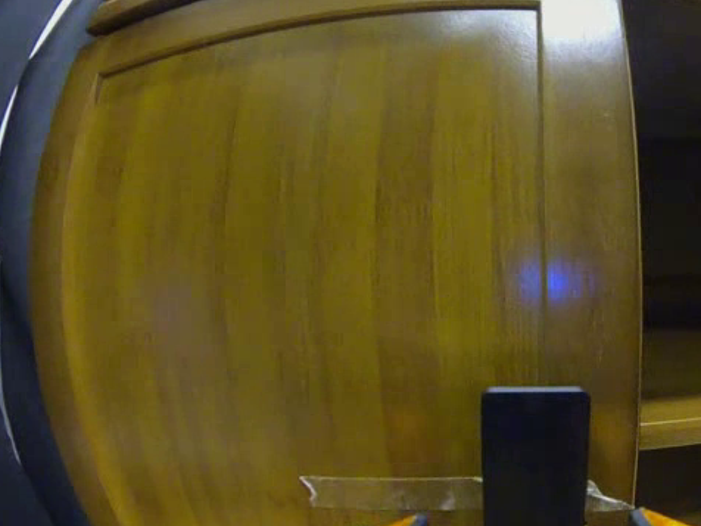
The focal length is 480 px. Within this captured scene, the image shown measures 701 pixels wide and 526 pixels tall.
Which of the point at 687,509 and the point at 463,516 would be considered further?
the point at 687,509

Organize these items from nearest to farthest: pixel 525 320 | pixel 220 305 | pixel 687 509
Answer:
pixel 525 320, pixel 220 305, pixel 687 509

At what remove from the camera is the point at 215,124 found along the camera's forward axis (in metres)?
0.18

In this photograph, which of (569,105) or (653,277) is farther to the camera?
(653,277)

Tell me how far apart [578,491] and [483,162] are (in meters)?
0.12

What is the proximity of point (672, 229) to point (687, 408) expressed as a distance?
0.34 metres

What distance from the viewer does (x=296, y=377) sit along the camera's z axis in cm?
15.7

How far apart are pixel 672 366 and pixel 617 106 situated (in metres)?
0.17

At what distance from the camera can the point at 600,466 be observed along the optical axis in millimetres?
121

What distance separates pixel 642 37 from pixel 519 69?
0.12 metres

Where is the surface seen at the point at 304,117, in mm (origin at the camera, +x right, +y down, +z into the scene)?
(-20, -58, 163)

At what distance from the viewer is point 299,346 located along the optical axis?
15.6 centimetres

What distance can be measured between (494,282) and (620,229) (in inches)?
1.73

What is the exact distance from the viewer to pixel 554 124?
5.34 inches

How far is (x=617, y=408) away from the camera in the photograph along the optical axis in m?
0.12

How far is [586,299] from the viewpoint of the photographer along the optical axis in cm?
12.8

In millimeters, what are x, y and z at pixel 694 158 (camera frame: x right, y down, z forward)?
(336, -137, 378)

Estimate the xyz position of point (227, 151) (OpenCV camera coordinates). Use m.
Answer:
(-0.050, -0.048, 0.175)

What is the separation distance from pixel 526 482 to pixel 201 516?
14.3 cm

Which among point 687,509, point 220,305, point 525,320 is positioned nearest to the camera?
point 525,320

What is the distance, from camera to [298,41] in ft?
0.55

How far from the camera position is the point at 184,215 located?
0.18m

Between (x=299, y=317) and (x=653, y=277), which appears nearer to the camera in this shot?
(x=299, y=317)
